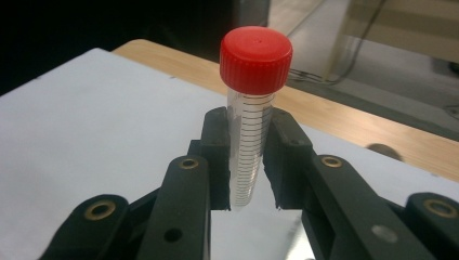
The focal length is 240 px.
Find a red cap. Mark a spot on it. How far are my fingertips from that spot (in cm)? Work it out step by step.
Where the fingertips would meet: pixel (247, 143), depth ≈ 11.2 cm
Red cap: pixel (256, 48), depth ≈ 5.9 cm
Forward = object depth − fingertip depth = 5.9 − 11.2 = -5.3 cm
Right of the fingertips ≈ -0.2 cm
Down from the fingertips ≈ -2.7 cm
Total distance = √(forward² + right² + down²) = √((-5.3)² + (-0.2)² + (-2.7)²) = 6.0 cm
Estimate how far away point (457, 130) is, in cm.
128.0
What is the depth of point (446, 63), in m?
1.750
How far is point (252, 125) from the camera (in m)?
0.076
